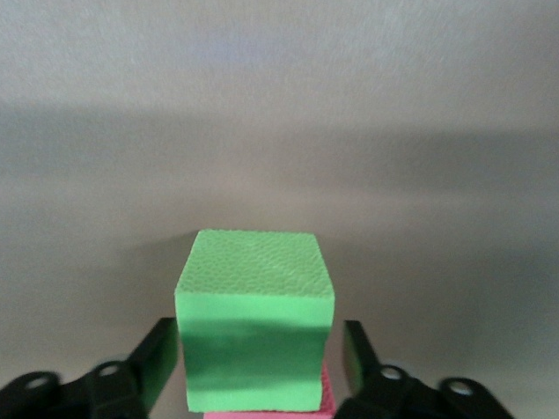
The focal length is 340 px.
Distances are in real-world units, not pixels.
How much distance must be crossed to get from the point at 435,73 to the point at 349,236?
0.088 m

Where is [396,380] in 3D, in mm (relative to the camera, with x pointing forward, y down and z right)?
(105, 54, 37)

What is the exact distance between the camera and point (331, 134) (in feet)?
0.532

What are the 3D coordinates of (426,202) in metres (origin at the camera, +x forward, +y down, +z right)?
(0.177, -0.004, 0.077)

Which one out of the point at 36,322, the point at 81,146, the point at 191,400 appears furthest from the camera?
the point at 36,322

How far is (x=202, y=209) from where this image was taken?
0.172 metres

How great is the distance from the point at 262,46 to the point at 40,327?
0.631 ft

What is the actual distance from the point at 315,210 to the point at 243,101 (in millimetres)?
64

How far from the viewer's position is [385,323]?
20.1cm

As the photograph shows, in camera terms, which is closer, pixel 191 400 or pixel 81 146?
pixel 191 400

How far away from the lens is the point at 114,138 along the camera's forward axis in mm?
159

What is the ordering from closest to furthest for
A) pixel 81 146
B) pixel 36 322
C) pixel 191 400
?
pixel 191 400 → pixel 81 146 → pixel 36 322

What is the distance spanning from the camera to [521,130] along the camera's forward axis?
6.58 inches

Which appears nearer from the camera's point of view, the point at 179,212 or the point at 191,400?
the point at 191,400

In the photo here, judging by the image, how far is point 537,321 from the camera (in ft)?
0.678

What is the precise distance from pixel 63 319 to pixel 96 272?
0.122 ft

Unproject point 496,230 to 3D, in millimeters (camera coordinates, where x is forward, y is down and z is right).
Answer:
(185, 11, 119)

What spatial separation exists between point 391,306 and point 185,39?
17.5 centimetres

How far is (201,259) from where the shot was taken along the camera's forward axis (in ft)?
0.462

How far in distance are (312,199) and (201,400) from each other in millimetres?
103

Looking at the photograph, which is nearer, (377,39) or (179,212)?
(377,39)

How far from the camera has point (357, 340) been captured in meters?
0.134

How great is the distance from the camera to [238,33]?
146mm
